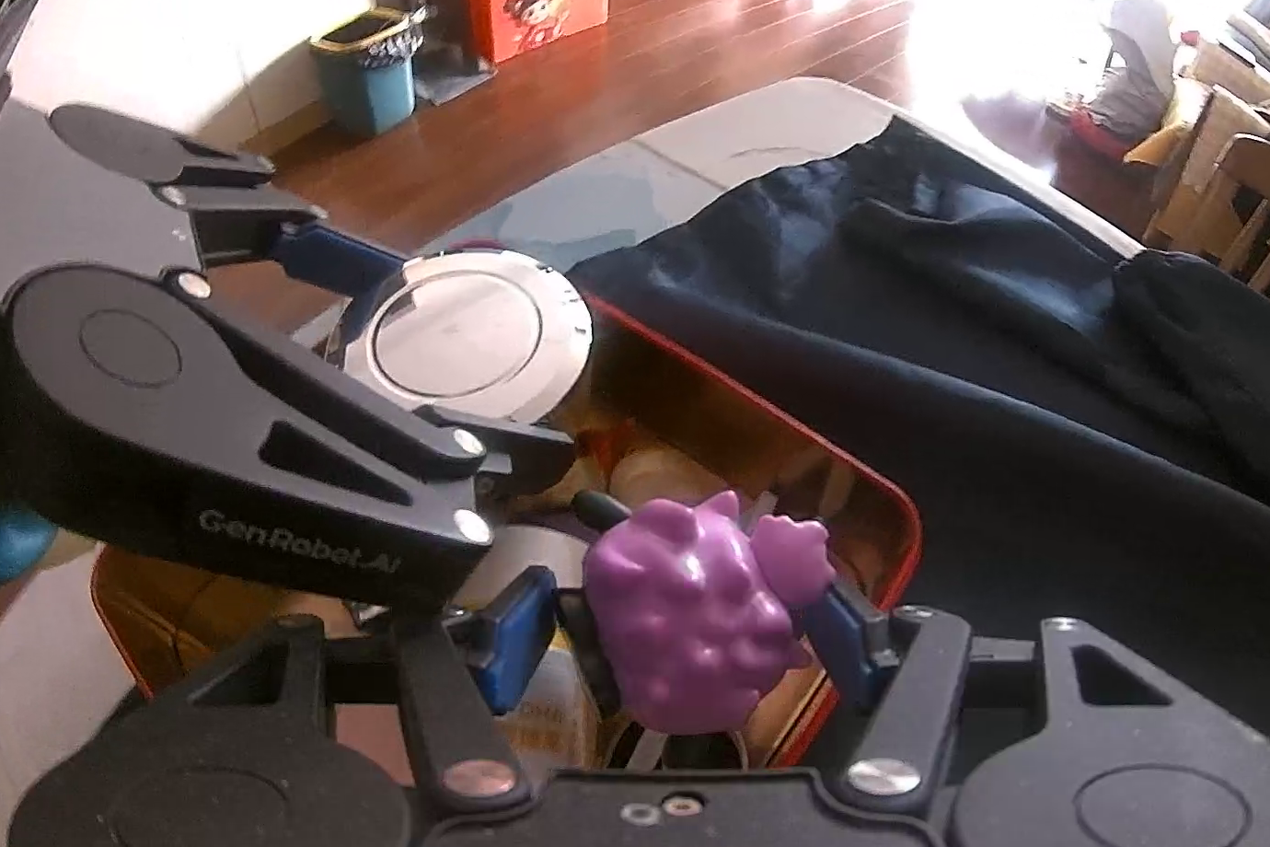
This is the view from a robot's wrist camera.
closest between the knobbly purple toy at column 690, row 613 and the red tin box at column 897, row 530: The knobbly purple toy
width across the knobbly purple toy at column 690, row 613: 4.6 cm
